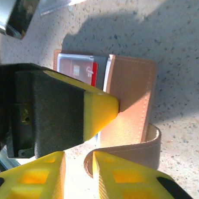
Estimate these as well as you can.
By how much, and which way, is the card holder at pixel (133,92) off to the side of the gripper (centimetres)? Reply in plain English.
The left/right displacement of the card holder at pixel (133,92) relative to the tool tip is 4.4 centimetres right.
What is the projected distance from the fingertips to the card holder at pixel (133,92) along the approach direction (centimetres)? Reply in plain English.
The approach-axis offset between the TCP and the card holder at pixel (133,92) is 5.5 centimetres.
